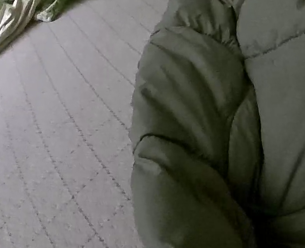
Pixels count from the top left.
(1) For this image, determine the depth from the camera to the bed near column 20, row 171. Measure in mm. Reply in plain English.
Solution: The camera is separated from the bed near column 20, row 171 by 193 mm.
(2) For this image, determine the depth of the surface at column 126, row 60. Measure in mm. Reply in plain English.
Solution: The camera is separated from the surface at column 126, row 60 by 262 mm.
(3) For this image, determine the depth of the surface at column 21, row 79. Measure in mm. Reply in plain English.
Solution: The camera is separated from the surface at column 21, row 79 by 279 mm.
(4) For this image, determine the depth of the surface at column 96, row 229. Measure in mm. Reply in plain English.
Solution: The camera is separated from the surface at column 96, row 229 by 151 mm.
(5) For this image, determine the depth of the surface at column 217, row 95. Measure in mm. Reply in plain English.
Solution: The camera is separated from the surface at column 217, row 95 by 108 mm.
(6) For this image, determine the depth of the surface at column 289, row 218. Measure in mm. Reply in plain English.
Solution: The camera is separated from the surface at column 289, row 218 by 87 mm.
